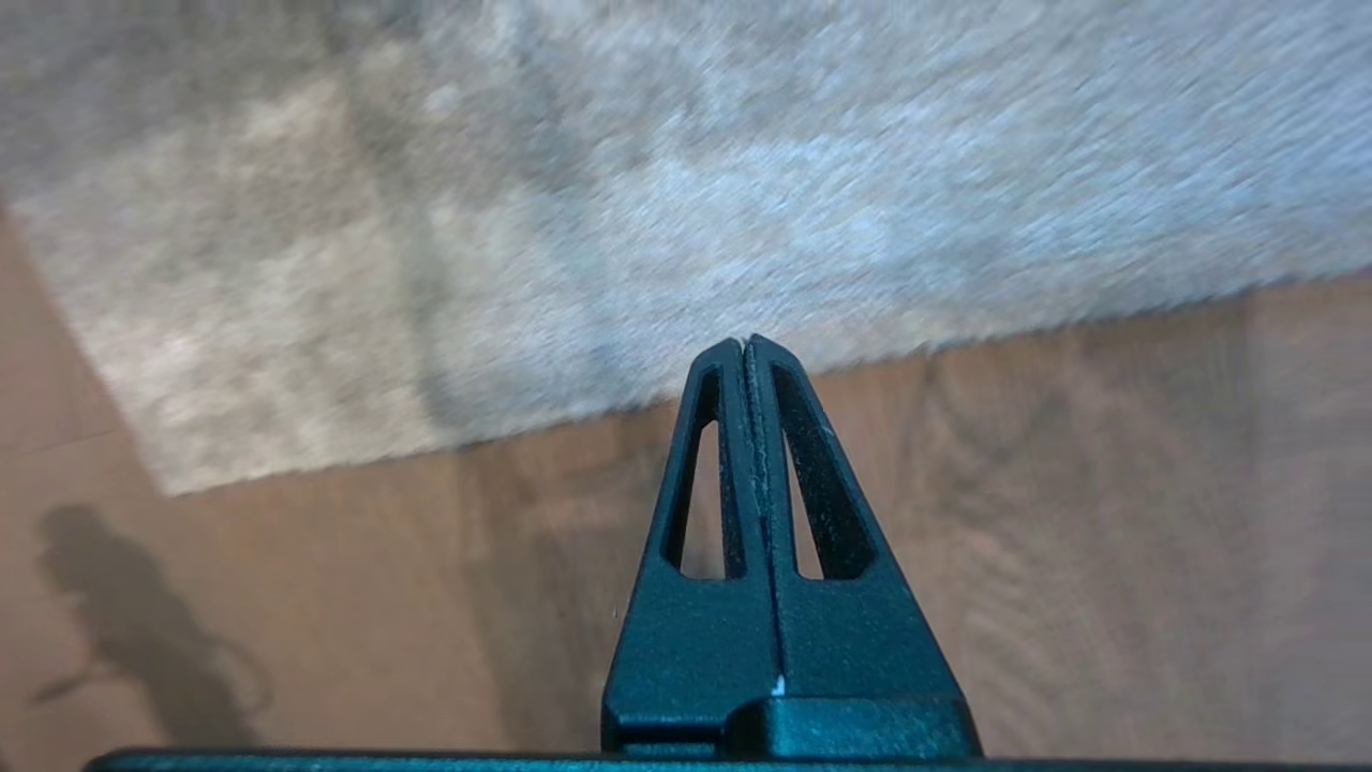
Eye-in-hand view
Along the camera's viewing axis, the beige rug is 353 millimetres out.
